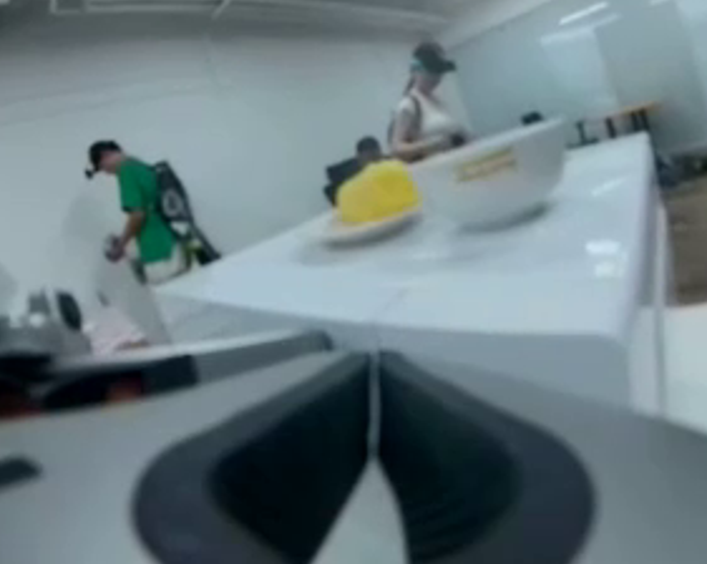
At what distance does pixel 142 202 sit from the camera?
6.699 feet

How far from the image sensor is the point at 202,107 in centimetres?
298.9

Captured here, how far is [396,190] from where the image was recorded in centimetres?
27.3

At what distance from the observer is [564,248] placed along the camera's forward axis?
0.510 feet

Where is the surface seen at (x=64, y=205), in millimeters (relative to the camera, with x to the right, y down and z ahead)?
(-2121, -437, 2386)

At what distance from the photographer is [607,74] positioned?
3632mm

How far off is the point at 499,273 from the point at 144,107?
3.386m

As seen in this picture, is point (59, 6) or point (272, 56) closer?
point (59, 6)

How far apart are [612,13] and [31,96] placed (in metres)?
6.025

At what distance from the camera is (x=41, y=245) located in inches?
90.95

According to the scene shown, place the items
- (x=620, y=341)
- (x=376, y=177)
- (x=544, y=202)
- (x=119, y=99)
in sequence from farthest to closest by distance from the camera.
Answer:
(x=119, y=99) → (x=376, y=177) → (x=544, y=202) → (x=620, y=341)

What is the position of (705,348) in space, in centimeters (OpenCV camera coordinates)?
(40.9, 10.7, 36.2)

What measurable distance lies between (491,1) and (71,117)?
5383 millimetres

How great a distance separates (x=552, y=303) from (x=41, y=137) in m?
3.303

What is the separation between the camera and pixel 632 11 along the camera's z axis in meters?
3.026

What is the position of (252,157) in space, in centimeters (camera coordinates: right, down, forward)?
(-95.4, -112.3, 333.4)

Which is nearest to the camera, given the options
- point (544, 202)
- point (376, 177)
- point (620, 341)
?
point (620, 341)

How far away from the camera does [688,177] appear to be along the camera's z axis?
276.7 centimetres

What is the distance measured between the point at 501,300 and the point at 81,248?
10.240 feet

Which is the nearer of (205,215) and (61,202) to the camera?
(61,202)

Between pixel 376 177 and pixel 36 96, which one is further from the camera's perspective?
pixel 36 96

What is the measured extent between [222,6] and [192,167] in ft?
4.693

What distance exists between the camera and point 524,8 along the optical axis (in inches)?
155.14
